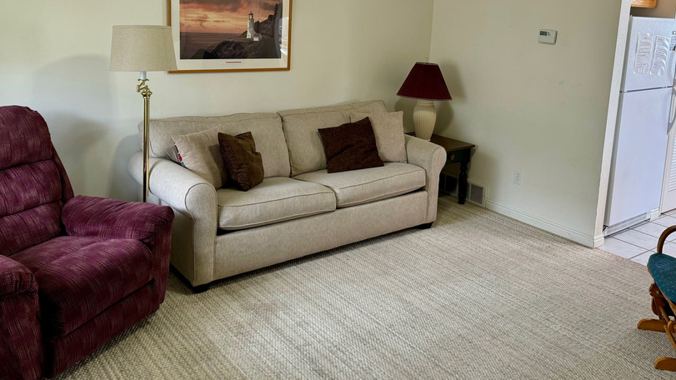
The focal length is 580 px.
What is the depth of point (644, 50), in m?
4.309
